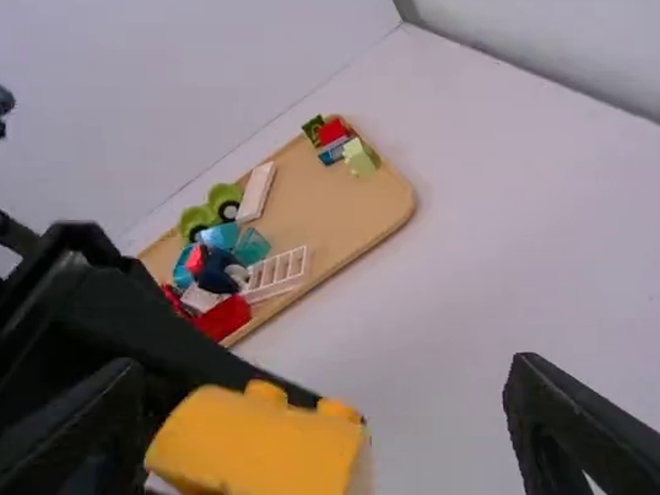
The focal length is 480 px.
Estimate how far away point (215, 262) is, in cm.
47.6
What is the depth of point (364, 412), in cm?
34.1
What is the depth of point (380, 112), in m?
0.616
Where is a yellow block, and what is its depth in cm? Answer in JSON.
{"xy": [255, 446], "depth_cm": 7.6}
